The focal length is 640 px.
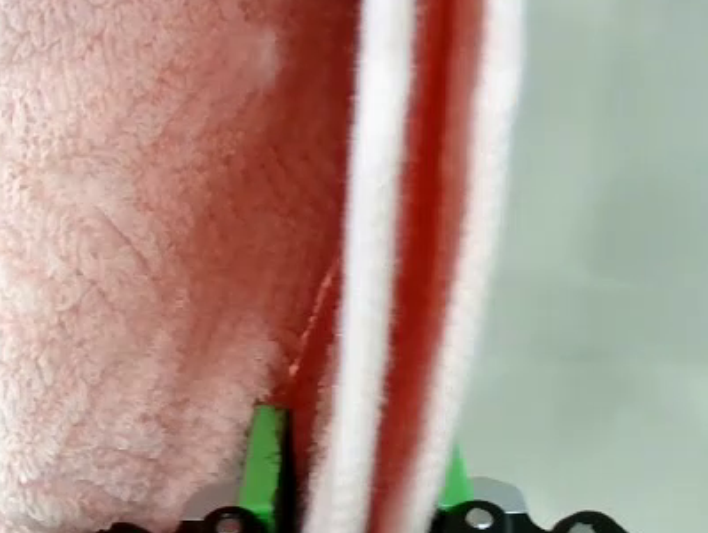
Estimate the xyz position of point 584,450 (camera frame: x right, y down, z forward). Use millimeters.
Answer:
(193, 154, 503)

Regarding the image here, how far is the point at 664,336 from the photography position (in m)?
0.465

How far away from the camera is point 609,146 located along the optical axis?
0.445 meters

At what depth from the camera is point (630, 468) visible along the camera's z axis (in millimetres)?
496

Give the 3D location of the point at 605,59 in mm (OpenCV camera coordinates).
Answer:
(184, -151, 430)

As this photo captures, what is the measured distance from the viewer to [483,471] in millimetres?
530

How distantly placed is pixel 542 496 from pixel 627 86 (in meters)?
0.347

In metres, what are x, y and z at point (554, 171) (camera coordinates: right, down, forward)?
(0.148, -0.070, 0.459)

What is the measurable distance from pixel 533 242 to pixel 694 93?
0.169m

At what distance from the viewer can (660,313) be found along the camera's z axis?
462 millimetres

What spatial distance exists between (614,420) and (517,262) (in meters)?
0.158

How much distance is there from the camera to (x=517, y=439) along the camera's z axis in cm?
51.6

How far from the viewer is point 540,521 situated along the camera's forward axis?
0.528m

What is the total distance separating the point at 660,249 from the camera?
0.451 m

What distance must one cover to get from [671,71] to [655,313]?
18.5cm

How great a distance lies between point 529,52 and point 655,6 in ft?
0.339

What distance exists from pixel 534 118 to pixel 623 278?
139mm

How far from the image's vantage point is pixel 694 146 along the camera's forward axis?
427 millimetres
